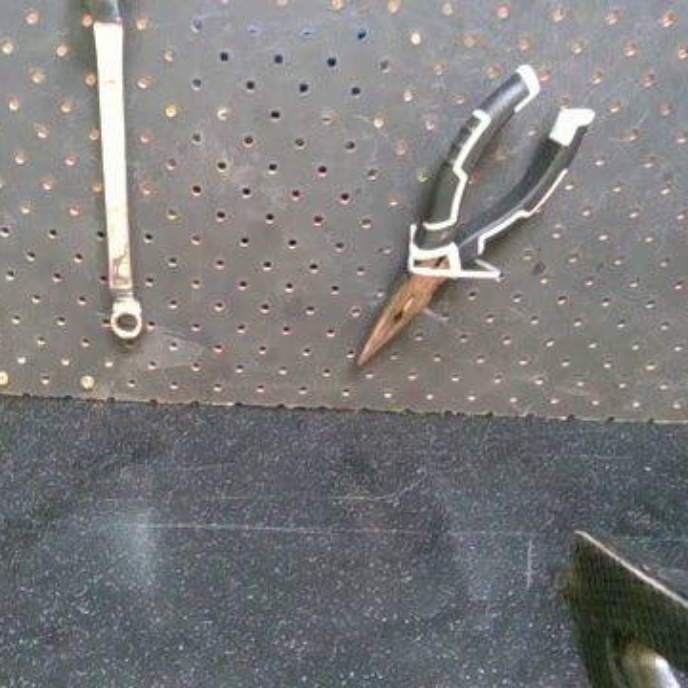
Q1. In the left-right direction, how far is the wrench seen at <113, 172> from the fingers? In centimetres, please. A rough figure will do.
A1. left by 9 cm

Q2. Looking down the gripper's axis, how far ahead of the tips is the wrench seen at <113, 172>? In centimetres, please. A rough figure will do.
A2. 24 cm

